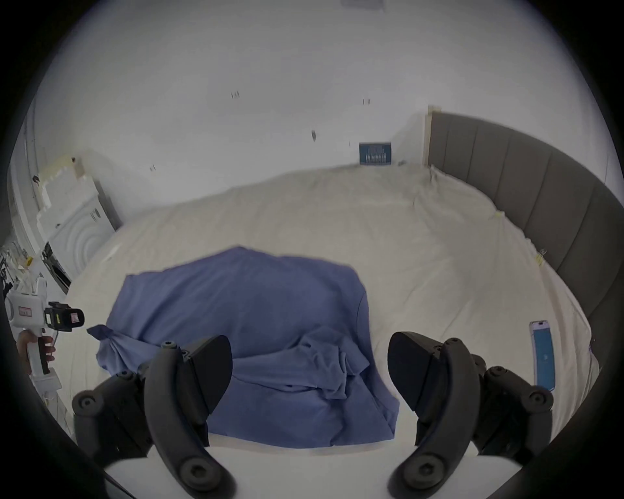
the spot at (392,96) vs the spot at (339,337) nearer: The spot at (339,337).
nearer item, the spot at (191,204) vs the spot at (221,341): The spot at (221,341).
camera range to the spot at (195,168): 82.4 cm.
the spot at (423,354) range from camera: 6.7 cm.
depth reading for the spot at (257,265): 35.5 cm.
